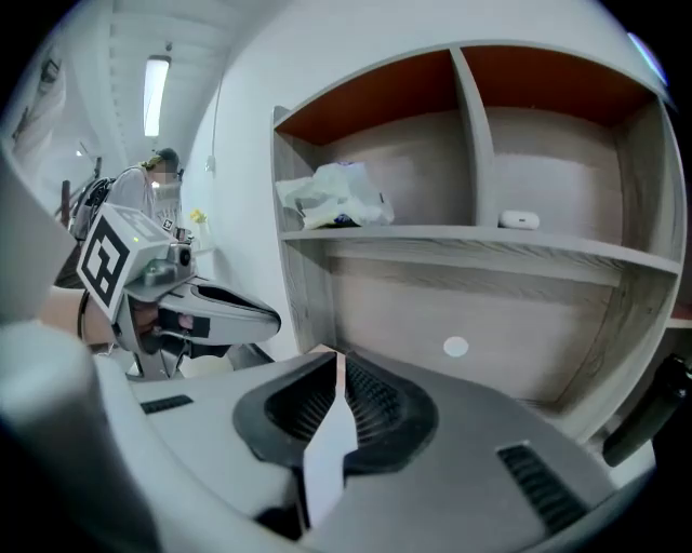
**What is the true 3D distance from the shelf seen at 475,244 to the point at 421,189 (metres)? A rough figure will do.**
0.13 meters

**What is the true 3D distance from the point at 402,358 to the point at 318,308 (metres)? A rough figure will do.**
0.23 meters

**What is the true 3D distance from the point at 290,237 to the point at 464,308 (metres)? A rough figure will do.**
0.33 meters

